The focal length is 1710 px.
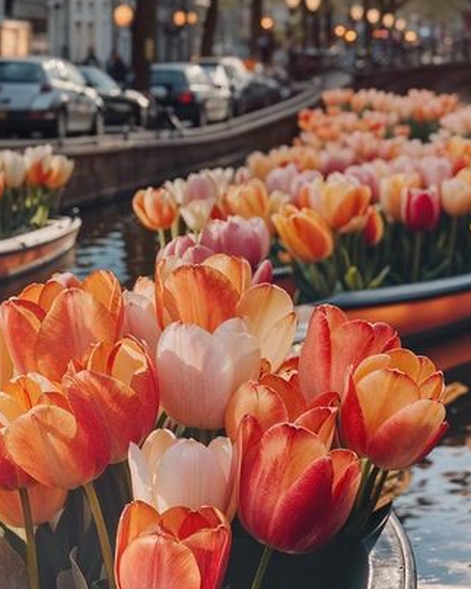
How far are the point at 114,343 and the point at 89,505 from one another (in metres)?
0.26

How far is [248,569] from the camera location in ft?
9.76

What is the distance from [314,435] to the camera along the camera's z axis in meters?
2.43

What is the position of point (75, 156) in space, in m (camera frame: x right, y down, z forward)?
(-1.89, -1.62, 20.38)

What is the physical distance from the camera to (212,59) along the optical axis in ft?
139

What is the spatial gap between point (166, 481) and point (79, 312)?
0.48m

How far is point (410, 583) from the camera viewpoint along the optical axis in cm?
348

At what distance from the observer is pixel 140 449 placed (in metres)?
2.45

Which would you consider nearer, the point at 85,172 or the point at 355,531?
the point at 355,531

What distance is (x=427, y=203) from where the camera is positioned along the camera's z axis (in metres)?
7.86

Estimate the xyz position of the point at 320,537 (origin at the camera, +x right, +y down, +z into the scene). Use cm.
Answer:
(12, 35, 246)

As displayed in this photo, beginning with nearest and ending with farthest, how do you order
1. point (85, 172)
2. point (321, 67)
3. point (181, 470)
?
point (181, 470), point (85, 172), point (321, 67)

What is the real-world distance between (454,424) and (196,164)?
18.8m

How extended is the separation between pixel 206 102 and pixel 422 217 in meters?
27.4

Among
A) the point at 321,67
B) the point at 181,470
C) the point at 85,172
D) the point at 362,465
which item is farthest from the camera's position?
the point at 321,67

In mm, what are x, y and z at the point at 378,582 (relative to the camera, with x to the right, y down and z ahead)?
(287, 577, 3393)

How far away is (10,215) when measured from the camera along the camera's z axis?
42.2 feet

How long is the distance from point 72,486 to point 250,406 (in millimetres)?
311

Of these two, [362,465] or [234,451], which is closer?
[234,451]

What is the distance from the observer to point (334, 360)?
2.79 metres

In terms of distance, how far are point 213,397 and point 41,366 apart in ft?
0.94

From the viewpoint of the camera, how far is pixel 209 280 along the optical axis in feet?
9.60
